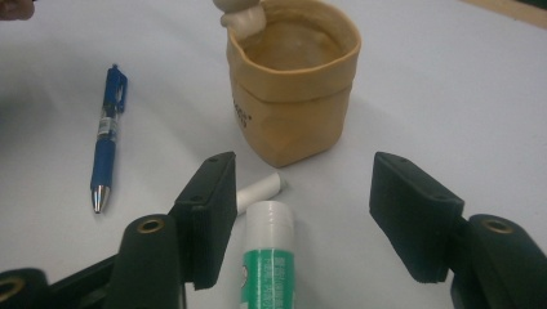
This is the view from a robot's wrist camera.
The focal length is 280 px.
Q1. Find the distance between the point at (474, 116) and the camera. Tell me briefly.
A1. Somewhere near 21.4 centimeters.

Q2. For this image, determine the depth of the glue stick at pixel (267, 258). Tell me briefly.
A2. Estimated at 12.7 centimeters.

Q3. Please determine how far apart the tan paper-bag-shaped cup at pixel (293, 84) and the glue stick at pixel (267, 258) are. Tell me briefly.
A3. Around 8.1 centimeters.

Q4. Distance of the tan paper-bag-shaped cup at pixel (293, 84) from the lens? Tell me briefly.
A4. Somewhere near 13.0 centimeters.

